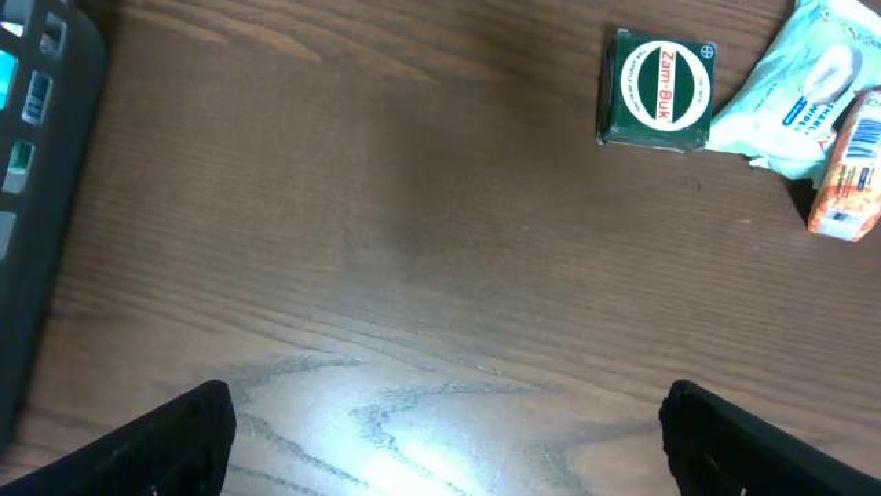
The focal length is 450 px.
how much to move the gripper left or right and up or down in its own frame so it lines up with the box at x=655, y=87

right: 12.5 cm, up: 4.2 cm

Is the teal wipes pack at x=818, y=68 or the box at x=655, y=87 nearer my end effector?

box

